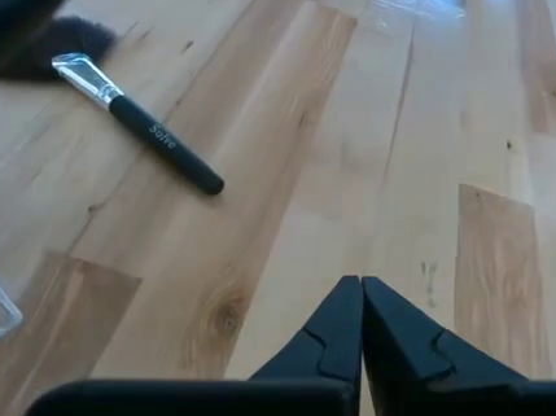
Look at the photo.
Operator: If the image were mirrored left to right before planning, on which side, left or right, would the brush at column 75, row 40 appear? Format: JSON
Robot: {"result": "right"}
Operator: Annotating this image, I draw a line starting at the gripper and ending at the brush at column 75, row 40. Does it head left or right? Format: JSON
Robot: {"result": "left"}
